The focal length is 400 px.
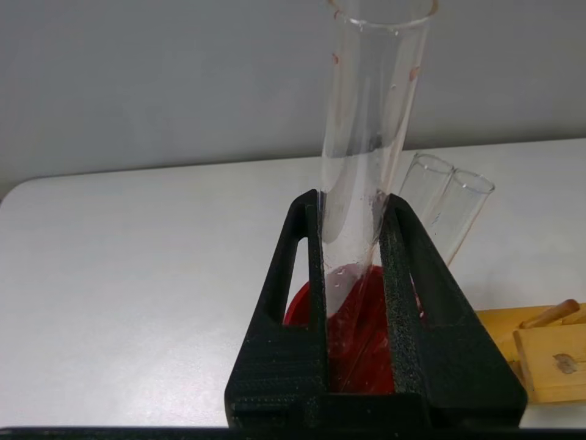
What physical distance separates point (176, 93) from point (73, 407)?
243 millimetres

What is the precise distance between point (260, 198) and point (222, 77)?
0.370 ft

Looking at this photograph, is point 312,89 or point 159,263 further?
point 159,263

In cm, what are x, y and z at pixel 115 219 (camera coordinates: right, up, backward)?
(-16.1, 0.1, -36.7)

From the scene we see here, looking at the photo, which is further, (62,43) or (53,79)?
(53,79)

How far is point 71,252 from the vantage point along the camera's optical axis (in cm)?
35.3

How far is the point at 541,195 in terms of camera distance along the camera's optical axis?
0.336 m

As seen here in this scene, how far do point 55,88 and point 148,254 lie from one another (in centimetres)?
14.5

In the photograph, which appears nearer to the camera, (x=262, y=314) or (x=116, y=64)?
(x=262, y=314)

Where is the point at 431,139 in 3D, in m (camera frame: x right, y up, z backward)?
(0.134, 0.078, -0.372)

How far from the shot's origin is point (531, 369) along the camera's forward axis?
19.0cm

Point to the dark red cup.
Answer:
[295,310]

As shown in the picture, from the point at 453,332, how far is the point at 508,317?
24.1cm

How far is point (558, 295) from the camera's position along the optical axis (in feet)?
0.953

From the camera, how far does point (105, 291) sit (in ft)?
1.090

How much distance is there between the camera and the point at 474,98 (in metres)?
0.326

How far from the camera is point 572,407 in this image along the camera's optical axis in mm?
253

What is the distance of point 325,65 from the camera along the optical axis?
29.1cm
